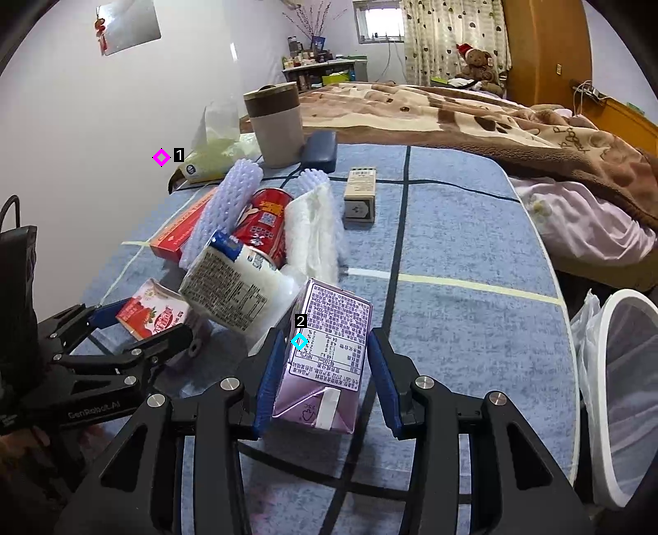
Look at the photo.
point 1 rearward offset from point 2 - 100 cm
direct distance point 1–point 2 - 149 cm
